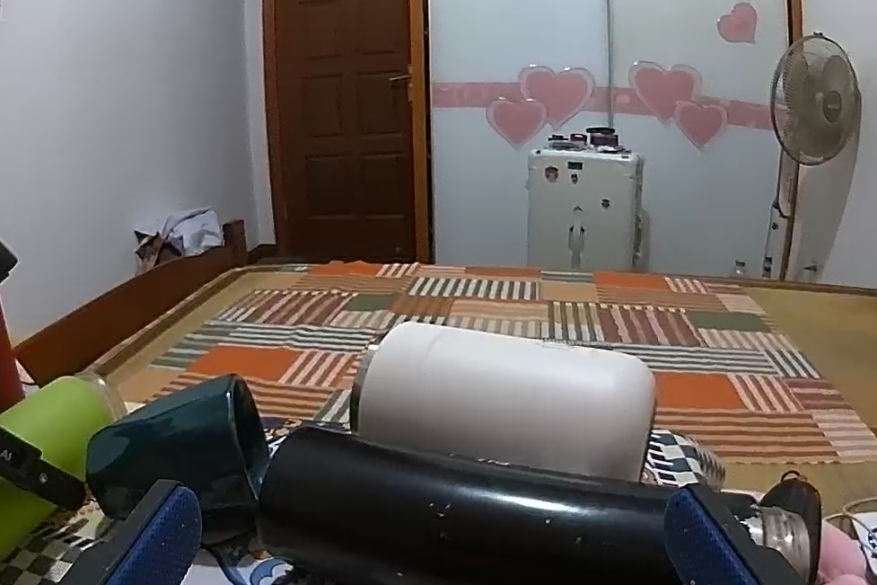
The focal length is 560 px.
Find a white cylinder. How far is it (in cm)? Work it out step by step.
Position in the image: (433, 390)
Opposite edges: (356, 377), (652, 421)
Span in pixels = sqrt((652 - 356)^2 + (421 - 377)^2) = 299 px
Physical span: about 13.5 cm
Depth = focal length * physical span / span in pixels = 560 * 13.5 / 299 = 25.3 cm
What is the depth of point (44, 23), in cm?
117.4
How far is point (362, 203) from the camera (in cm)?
276.7
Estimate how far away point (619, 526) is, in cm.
16.7
